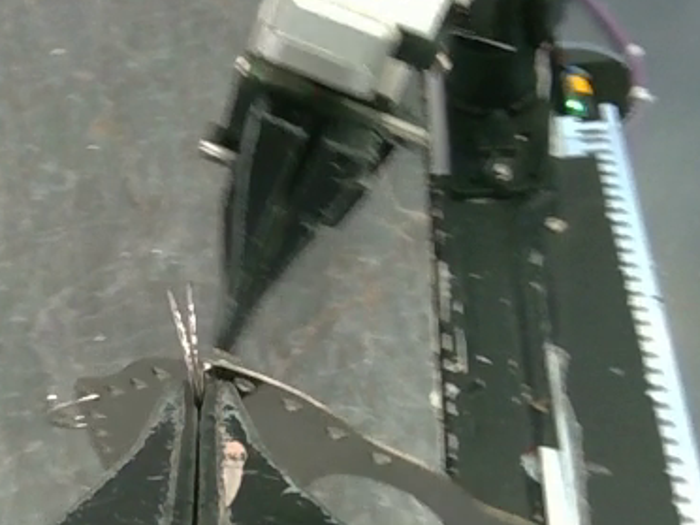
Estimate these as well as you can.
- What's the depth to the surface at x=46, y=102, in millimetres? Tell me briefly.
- Approximately 695 mm.
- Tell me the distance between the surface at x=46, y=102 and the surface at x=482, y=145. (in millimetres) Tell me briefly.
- Around 377 mm, point to point.
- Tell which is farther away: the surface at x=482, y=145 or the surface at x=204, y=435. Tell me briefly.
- I'd go with the surface at x=482, y=145.
